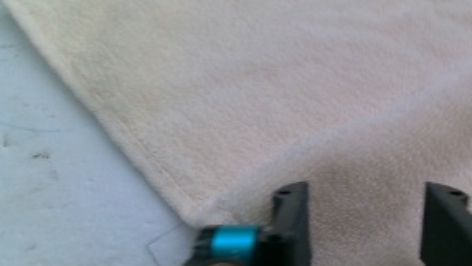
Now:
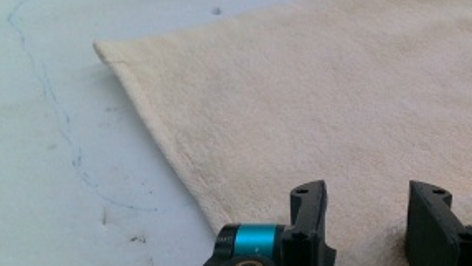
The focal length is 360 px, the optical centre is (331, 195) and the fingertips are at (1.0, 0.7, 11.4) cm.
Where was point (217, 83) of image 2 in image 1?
[114, 14]
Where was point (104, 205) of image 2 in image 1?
[4, 130]
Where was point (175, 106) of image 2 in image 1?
[72, 36]
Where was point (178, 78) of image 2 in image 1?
[74, 12]
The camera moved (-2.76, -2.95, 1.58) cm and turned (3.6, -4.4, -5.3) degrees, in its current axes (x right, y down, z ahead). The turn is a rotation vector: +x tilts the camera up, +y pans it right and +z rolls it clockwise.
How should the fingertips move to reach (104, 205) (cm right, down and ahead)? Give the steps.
In image 1: (4, 130)
Lens distortion: small
Without the rotation = (4, 130) rotated by (-3.6, 4.4, 5.3) degrees = (60, 130)
Disparity in y = 130 - 205 = -75 px
Pixels from centre = 130 - 195 = -65 px
Depth = (focal length * move down - pixels from centre * move ahead) / disparity = (360 * (-2.95) - (-65) * 1.58) / (-75) = (-1062 - (-102.7)) / (-75) = -959.3 / (-75) = 12.8 cm
Right of the camera = (x - centre x) * depth / focal length = (104 - 331) * 12.8 / 360 = -8.1 cm
Down from the camera = (y - centre y) * depth / focal length = (205 - 195) * 12.8 / 360 = 0.4 cm
Offset = (right, down, depth) - fingertips = (-8.1, 0.4, 12.8) - (1.0, 0.7, 11.4) = (-9.1, -0.3, 1.4) cm
Is that point where the fingertips would close? no
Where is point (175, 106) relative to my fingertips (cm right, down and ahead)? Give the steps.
In image 1: (72, 36)
Lens distortion: small
Without the rotation = (72, 36) rotated by (-3.6, 4.4, 5.3) degrees = (131, 49)
Disparity in y = 49 - 106 = -57 px
Pixels from centre = 49 - 195 = -146 px
Depth = (focal length * move down - pixels from centre * move ahead) / disparity = (360 * (-2.95) - (-146) * 1.58) / (-57) = (-1062 - (-230.68)) / (-57) = -831.32 / (-57) = 14.6 cm
Right of the camera = (x - centre x) * depth / focal length = (175 - 331) * 14.6 / 360 = -6.3 cm
Down from the camera = (y - centre y) * depth / focal length = (106 - 195) * 14.6 / 360 = -3.6 cm
Offset = (right, down, depth) - fingertips = (-6.3, -3.6, 14.6) - (1.0, 0.7, 11.4) = (-7.3, -4.3, 3.2) cm
Is that point where the fingertips would close? no
